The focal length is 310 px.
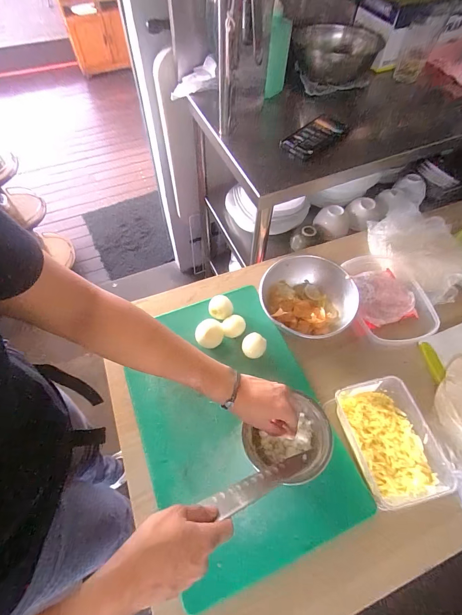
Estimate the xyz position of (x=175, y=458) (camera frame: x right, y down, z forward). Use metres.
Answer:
(-0.087, 0.239, 0.487)

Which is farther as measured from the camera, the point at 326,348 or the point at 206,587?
the point at 326,348

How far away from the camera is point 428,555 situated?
441mm

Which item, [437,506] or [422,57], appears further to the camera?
[422,57]

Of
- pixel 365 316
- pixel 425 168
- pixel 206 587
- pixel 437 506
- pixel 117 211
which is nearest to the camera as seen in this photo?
pixel 206 587

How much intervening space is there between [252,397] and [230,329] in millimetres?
177

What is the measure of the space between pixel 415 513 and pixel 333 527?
12.9cm

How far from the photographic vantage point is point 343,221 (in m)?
1.020

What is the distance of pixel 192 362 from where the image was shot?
40.9 centimetres

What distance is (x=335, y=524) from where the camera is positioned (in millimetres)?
442

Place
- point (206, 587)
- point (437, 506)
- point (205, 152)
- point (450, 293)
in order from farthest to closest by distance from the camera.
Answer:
point (205, 152) > point (450, 293) > point (437, 506) > point (206, 587)

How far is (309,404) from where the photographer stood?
0.490 meters

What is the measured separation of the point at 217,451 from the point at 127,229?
1.647 metres

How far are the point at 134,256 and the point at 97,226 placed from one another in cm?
33.4

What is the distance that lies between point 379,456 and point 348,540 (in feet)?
0.415

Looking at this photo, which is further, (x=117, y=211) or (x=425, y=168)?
(x=117, y=211)

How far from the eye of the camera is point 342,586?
1.374 feet

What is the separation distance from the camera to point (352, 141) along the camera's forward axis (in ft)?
3.651

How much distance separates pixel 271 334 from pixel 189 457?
26.4cm

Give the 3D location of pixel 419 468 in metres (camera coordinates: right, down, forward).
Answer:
(0.285, 0.244, 0.467)

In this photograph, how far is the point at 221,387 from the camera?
1.359 feet

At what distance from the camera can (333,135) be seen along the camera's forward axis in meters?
0.732

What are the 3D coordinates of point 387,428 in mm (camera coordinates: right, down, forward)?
(255, 198, 503)
